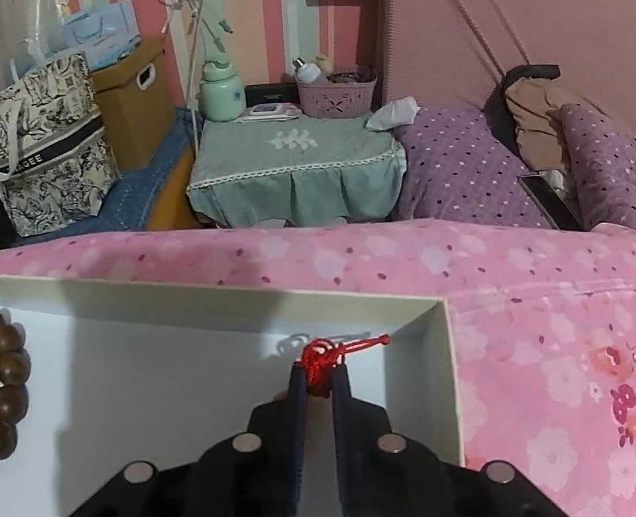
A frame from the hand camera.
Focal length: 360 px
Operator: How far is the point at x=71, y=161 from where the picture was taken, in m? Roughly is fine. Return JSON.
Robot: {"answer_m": 0.51}
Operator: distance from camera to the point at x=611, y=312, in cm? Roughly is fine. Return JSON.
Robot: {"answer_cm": 15}
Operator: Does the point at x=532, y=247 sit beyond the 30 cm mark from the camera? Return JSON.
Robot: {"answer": false}
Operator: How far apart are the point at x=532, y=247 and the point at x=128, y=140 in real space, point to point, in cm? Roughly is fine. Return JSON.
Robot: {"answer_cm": 77}
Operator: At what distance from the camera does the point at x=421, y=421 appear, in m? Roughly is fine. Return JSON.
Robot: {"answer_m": 0.12}
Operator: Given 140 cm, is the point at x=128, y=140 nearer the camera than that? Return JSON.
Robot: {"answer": true}
